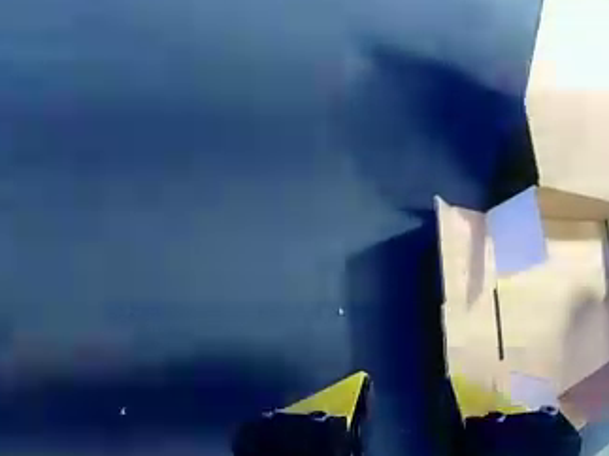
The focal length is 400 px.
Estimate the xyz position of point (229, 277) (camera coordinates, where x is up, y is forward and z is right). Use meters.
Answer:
(-0.019, 0.151, -0.029)

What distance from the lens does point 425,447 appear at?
17.3cm

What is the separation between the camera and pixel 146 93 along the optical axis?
0.15 m

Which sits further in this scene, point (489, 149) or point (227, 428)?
point (489, 149)

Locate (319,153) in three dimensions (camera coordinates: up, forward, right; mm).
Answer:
(33, 176, 6)

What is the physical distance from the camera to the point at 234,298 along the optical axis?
150 mm

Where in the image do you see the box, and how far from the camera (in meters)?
(557, 308), 0.235 meters

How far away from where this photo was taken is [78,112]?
133 millimetres

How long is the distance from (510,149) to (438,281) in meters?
0.12

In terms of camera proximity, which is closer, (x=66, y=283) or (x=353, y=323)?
(x=66, y=283)

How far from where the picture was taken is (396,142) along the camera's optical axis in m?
0.20

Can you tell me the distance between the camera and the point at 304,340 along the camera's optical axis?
0.16 meters

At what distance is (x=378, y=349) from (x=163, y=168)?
11.9cm

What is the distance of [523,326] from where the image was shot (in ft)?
0.70

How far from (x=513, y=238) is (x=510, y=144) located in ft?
0.30

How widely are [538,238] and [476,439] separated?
0.435 feet

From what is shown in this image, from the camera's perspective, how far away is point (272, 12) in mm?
177

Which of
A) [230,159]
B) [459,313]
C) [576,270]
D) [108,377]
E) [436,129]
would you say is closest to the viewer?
[108,377]
